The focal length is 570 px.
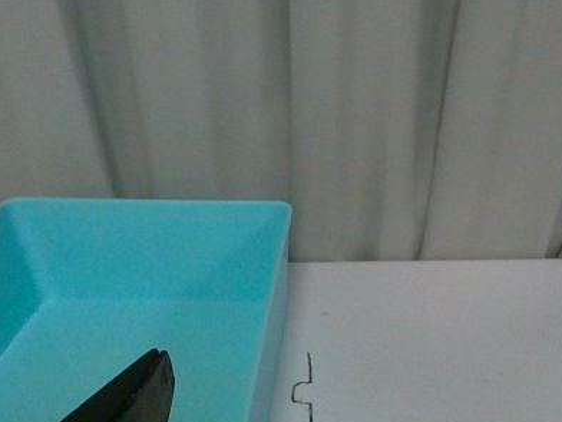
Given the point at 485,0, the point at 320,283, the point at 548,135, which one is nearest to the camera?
the point at 485,0

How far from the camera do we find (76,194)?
1.760 feet

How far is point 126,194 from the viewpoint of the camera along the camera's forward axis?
1.792ft

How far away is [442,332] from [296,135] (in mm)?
208

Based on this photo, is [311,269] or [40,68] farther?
[311,269]

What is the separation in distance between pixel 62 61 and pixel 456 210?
0.357 metres

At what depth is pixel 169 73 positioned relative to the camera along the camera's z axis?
0.470 m

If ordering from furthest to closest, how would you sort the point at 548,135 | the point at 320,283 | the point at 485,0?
the point at 320,283, the point at 548,135, the point at 485,0

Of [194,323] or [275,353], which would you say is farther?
[194,323]

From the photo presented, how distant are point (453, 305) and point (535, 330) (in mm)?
73

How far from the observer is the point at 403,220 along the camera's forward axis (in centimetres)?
54.2

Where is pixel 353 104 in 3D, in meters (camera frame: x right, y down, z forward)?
(0.060, -0.088, 0.474)

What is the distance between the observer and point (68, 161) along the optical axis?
516mm

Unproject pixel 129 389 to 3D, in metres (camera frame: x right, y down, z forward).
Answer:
(-0.022, 0.027, 0.087)

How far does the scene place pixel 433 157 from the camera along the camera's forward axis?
502 mm

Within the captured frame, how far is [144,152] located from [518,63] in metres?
0.323

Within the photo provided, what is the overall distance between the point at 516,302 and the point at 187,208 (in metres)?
0.305

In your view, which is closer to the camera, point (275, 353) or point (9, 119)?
point (275, 353)

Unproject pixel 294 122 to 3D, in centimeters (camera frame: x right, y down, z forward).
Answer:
(1.2, -7.3, 48.3)

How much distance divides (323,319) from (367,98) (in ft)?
0.629

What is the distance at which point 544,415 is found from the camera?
39.1 cm

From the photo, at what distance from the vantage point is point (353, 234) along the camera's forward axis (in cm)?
55.4

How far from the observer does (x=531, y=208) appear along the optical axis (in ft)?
1.703
